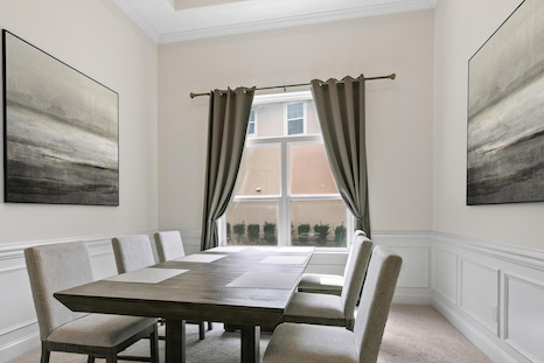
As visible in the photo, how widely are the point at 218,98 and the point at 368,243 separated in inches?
109

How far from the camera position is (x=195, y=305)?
1.34 metres

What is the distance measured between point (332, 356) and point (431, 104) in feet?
10.5

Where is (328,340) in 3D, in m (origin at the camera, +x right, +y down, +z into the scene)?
(0.26, 0.74, 1.61)

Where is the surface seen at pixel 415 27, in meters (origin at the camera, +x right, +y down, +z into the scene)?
(1.53, -1.66, 3.90)

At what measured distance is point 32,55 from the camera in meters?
2.51

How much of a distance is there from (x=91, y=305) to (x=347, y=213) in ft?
10.3

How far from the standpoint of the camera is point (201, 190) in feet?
13.9

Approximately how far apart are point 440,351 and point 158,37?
14.6 ft

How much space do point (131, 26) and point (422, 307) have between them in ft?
14.4

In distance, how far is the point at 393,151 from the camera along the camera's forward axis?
391 cm

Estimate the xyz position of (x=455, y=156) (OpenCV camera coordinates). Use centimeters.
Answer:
(164, -22, 324)

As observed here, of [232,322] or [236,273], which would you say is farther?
[236,273]

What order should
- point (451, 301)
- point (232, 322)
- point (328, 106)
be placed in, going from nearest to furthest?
point (232, 322), point (451, 301), point (328, 106)

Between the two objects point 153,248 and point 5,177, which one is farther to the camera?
point 153,248

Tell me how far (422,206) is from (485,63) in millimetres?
1633

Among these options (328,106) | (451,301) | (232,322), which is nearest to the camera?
(232,322)

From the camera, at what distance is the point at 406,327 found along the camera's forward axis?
122 inches

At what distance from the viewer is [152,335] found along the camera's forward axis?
6.63ft

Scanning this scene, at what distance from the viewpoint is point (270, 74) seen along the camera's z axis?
4.16 metres

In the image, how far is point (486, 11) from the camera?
2.72 meters

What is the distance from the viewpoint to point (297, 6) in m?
3.88

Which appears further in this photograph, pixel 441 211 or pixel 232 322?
pixel 441 211
